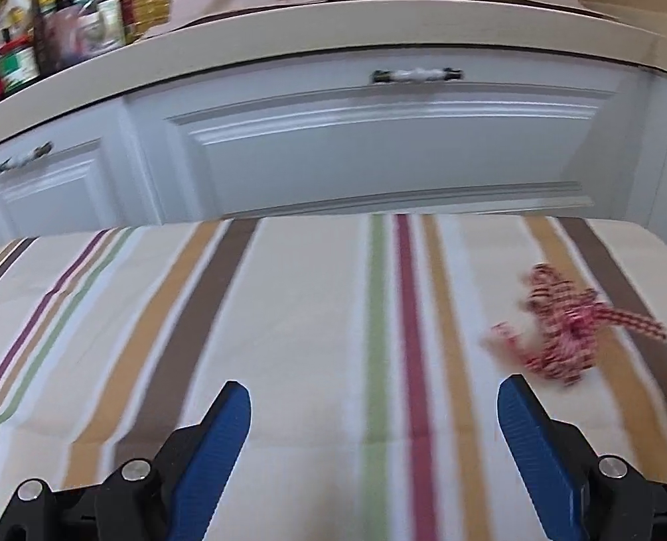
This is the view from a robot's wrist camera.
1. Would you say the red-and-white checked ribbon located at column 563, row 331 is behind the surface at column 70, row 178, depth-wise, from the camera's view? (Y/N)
N
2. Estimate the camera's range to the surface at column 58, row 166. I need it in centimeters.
roughly 51 centimeters
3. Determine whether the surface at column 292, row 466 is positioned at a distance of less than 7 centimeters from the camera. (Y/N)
N
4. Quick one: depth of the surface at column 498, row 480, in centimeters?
roughly 15 centimeters
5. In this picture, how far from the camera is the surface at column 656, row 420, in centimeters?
roughly 15 centimeters
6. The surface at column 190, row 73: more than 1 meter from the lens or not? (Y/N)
N
